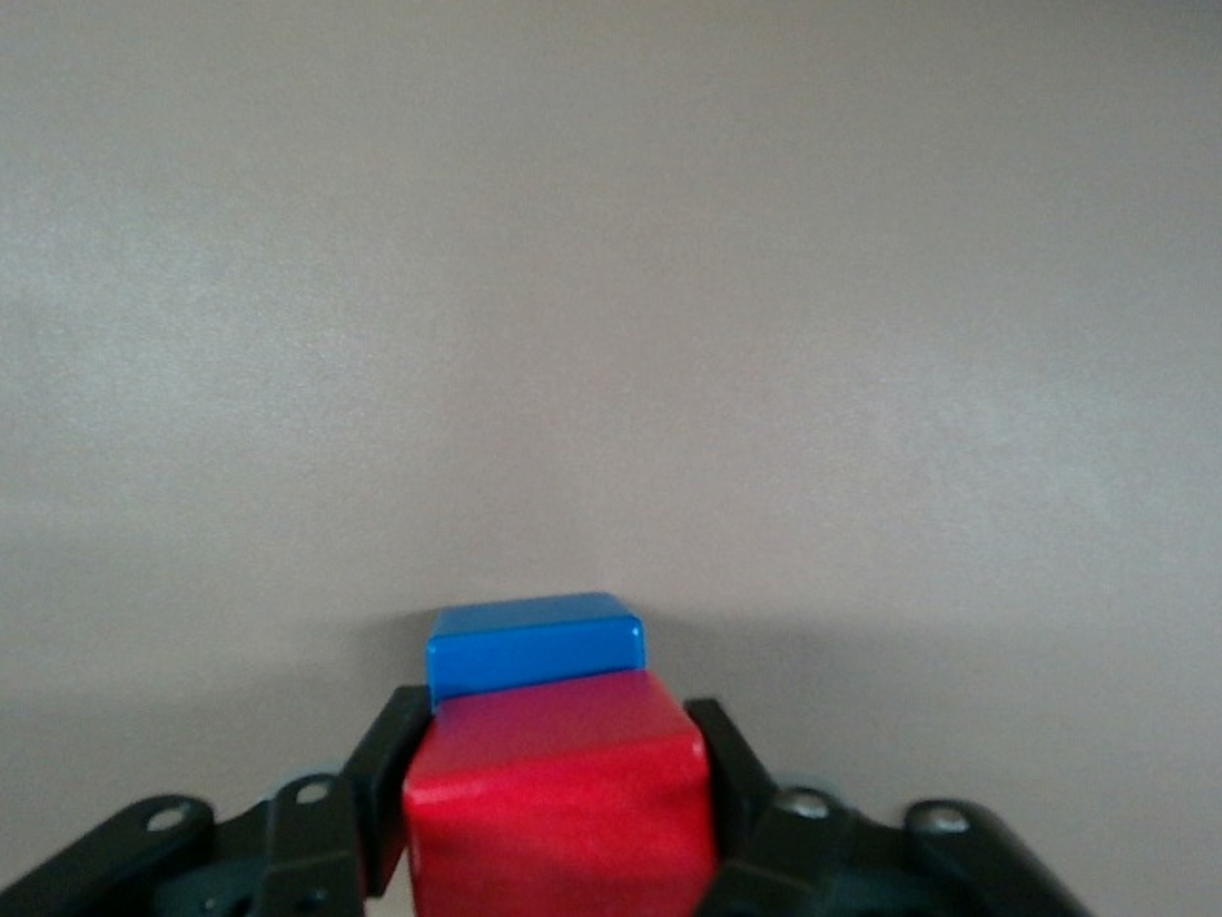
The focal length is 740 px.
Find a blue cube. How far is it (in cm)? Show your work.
Position in the image: (533, 646)
Endpoints: (427, 662), (640, 620)
Apparent size = √((640 − 427)² + (662 − 620)²) = 217 px
True size ≈ 4.9 cm
Distance = focal length × true size ÷ apparent size = 740 × 4.9 ÷ 217 = 16.7 cm
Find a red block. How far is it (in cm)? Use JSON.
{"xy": [558, 805], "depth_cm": 13.0}
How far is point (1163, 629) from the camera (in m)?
0.247
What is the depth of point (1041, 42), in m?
0.248
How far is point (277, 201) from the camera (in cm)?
20.5
